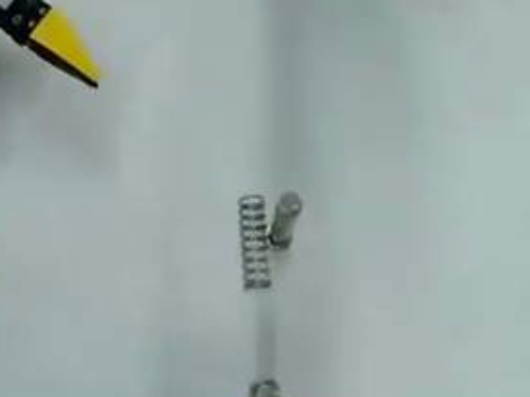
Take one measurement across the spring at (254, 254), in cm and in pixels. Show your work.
Actual size ≈ 5.5 cm
Edge pixels: (250, 195), (257, 287)
Size in pixels = sqrt((257 - 250)^2 + (287 - 195)^2) = 92 px
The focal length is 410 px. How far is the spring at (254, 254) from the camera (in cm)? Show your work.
Depth = focal length * actual size / size in pixels = 410 * 5.5 / 92 = 24.5 cm
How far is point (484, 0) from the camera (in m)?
0.322
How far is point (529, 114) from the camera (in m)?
0.285
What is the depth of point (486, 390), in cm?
22.5
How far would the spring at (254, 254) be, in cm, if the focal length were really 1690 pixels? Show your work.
Depth = focal length * actual size / size in pixels = 1690 * 5.5 / 92 = 101.0 cm
